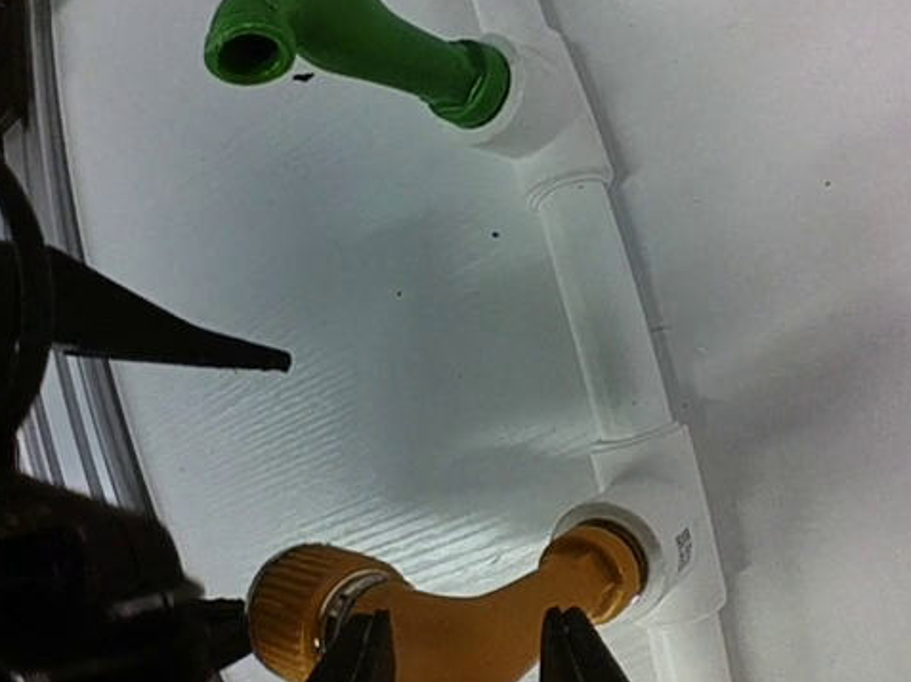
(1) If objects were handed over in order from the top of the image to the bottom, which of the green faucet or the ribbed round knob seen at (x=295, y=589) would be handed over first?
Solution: the green faucet
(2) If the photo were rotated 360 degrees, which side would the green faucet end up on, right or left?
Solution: left
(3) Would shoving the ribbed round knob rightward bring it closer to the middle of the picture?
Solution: yes
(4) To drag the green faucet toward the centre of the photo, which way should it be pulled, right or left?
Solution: right
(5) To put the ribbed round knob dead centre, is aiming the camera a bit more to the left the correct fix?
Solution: yes
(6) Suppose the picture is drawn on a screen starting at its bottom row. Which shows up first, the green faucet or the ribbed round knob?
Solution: the ribbed round knob
